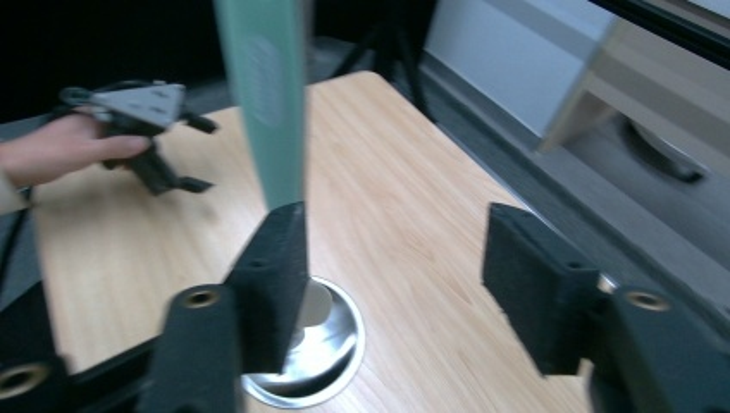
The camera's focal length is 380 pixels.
> What is the direct line distance between the surface at (679, 80) and the surface at (463, 365)?
It comes to 120.8cm.
> camera to the surface at (544, 64) distance pls
About 139.1cm.
> Need to know the nearer one: the surface at (403, 326) or the surface at (679, 80).
The surface at (403, 326) is the nearer one.
> The surface at (510, 164) — depth?
Approximately 154.9cm.
> Estimate the camera's range to the surface at (188, 338).
It's roughly 5.7cm from the lens.
> Quick one: the surface at (622, 295) nearer the lens than the surface at (463, 365)? Return a boolean.
true
